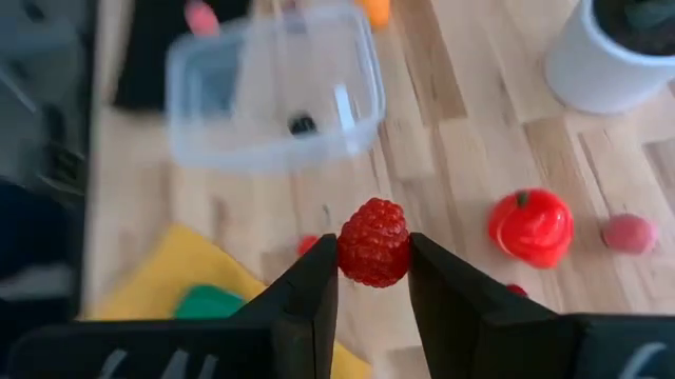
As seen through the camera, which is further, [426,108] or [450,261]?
[426,108]

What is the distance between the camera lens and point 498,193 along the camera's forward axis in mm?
313

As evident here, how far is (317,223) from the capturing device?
32.5cm

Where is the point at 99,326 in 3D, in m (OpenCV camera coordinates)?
(-0.026, 0.014, 0.035)

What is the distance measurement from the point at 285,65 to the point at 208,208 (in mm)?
178

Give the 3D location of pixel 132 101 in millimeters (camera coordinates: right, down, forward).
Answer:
(-231, -99, 373)

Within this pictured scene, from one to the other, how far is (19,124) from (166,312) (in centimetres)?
180.5

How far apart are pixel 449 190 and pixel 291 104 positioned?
186mm

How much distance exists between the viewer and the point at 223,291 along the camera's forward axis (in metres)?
0.29

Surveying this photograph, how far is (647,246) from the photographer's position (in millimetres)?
260

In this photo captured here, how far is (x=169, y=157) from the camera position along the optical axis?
14.58 inches

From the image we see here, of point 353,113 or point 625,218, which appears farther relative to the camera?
point 353,113

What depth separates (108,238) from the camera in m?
0.35

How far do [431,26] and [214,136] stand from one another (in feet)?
0.87

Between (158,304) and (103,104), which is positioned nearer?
(158,304)

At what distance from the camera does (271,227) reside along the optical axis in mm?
331

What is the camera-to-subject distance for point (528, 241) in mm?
250

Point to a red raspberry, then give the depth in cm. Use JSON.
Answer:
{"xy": [371, 242], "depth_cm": 10.0}
